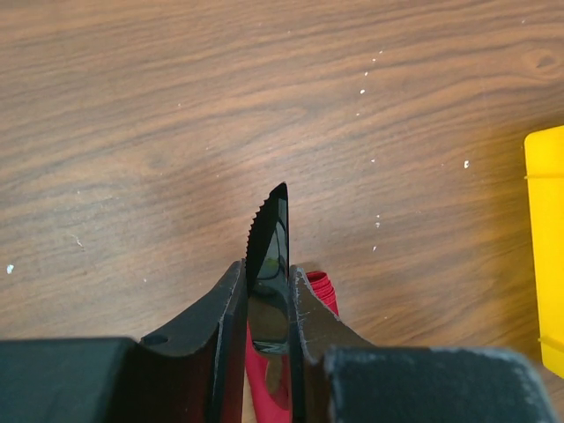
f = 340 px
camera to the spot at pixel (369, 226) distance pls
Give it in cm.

28.1

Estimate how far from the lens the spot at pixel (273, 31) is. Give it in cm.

25.5

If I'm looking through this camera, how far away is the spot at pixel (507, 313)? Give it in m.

0.313

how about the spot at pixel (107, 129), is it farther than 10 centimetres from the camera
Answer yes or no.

Yes.

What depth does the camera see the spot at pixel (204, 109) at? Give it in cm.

25.0

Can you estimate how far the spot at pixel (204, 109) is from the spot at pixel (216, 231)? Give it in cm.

9.0

